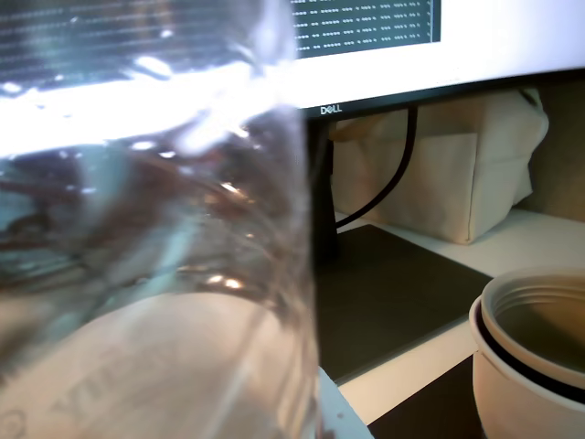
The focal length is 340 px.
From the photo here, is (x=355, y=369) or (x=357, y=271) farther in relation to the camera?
(x=357, y=271)

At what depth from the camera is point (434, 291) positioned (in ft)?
0.900

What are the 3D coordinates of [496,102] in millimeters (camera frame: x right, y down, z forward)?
(173, -111, 280)

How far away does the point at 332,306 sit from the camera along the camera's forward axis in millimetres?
281

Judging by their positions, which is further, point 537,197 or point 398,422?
point 537,197

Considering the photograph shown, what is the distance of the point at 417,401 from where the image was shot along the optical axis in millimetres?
186

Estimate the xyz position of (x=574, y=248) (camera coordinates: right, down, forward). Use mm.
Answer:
(247, 6, 293)

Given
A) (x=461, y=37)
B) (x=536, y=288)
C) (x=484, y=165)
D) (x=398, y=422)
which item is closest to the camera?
(x=536, y=288)

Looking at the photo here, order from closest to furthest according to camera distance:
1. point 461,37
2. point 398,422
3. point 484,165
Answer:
point 398,422
point 461,37
point 484,165

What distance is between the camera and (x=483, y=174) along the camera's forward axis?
306 millimetres

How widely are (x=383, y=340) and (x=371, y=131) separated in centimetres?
20.9

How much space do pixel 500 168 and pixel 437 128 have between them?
0.220 ft

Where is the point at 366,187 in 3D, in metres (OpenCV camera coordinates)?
(0.094, -0.060, 0.381)

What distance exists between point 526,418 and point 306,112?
186 millimetres

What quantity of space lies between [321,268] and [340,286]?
42 mm

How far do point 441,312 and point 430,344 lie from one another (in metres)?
0.032

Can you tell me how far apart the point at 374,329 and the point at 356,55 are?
181 mm

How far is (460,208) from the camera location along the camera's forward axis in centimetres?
32.7

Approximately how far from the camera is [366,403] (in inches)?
7.66

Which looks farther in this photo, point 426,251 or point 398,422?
point 426,251

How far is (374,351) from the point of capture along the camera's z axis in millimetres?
226

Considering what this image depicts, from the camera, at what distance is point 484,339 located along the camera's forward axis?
118 mm

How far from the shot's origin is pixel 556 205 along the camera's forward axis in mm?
353
